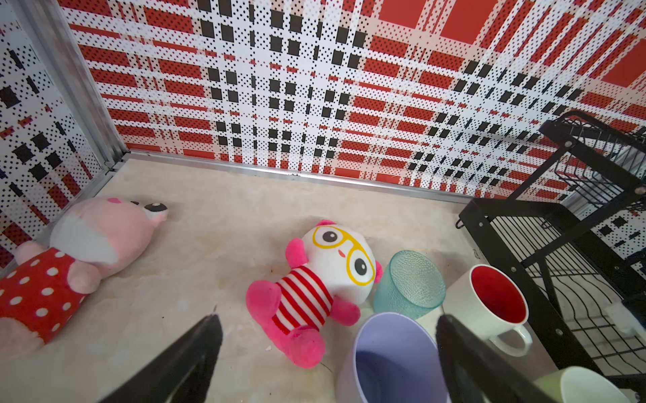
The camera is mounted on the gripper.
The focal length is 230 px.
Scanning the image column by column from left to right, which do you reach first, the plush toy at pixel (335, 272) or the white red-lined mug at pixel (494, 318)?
the plush toy
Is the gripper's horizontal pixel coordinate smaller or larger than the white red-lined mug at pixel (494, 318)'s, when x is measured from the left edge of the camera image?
smaller
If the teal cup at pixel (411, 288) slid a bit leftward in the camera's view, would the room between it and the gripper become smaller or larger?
smaller
